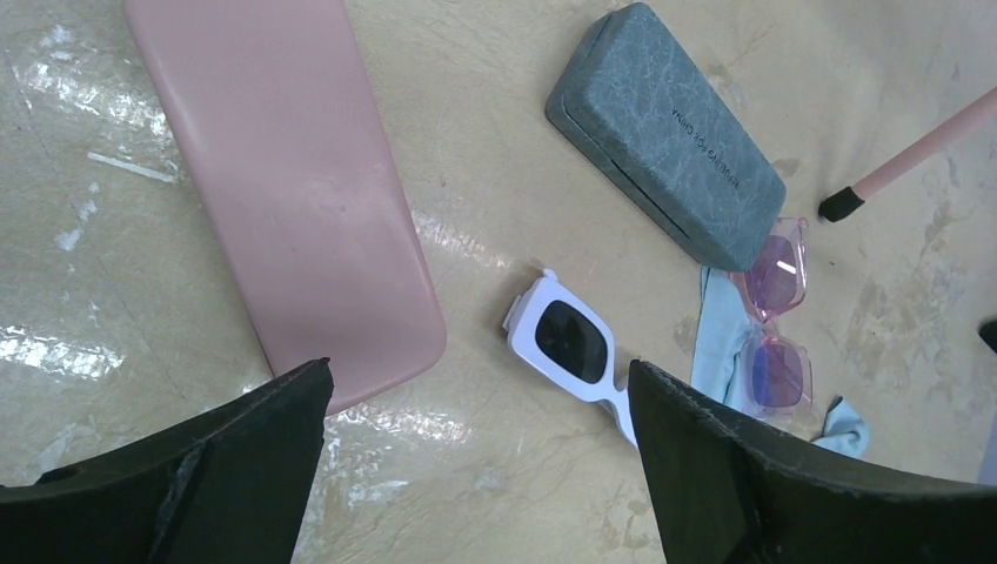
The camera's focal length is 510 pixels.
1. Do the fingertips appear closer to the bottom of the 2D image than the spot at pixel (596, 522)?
no
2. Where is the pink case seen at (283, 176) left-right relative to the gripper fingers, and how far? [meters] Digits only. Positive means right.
-0.071
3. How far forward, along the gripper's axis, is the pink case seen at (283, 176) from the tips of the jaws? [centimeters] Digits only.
6.7
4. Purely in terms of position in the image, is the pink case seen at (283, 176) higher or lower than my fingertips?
higher
